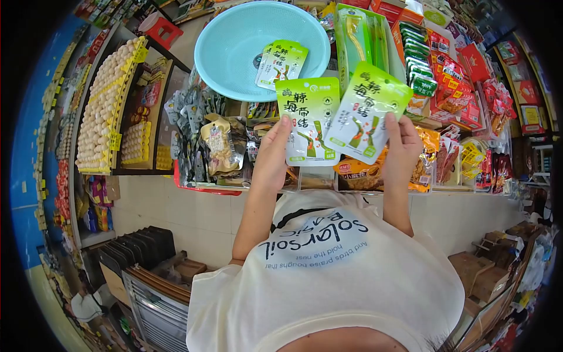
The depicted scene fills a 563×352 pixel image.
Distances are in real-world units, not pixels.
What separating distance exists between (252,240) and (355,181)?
0.927ft

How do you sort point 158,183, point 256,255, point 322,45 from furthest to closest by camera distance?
1. point 158,183
2. point 322,45
3. point 256,255

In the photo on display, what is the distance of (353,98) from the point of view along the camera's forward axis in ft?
0.79

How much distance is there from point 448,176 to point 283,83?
0.67m

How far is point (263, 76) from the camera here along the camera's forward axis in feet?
1.38

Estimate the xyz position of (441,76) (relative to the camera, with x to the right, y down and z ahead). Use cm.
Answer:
(34.6, -24.2, 24.1)

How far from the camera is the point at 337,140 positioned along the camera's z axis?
283mm

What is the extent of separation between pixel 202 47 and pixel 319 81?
12.82 inches

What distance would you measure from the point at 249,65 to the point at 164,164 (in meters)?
1.47

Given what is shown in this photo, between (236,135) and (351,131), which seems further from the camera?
(236,135)

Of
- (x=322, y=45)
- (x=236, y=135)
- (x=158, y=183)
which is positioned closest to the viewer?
(x=322, y=45)

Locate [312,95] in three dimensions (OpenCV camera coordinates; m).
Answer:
(0.037, -0.138, 0.258)

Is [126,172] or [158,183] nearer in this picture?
[126,172]

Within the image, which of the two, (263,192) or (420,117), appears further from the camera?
(420,117)

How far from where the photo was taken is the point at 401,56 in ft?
0.92

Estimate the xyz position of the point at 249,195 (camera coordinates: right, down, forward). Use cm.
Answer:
(-6.7, 2.1, 30.9)

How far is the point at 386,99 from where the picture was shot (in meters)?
0.23

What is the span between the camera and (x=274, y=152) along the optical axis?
0.28m

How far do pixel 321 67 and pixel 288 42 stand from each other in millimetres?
146

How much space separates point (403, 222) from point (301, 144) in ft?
0.82

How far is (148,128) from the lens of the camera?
102.8cm

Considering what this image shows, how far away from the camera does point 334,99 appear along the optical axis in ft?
0.84

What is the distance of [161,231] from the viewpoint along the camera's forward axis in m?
1.57
